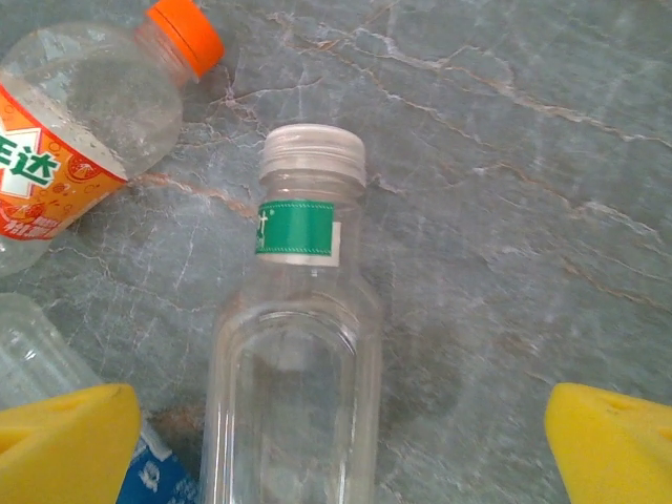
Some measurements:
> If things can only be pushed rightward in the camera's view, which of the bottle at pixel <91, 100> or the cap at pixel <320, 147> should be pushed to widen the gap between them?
the cap
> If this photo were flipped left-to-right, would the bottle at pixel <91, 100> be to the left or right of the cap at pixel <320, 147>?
right
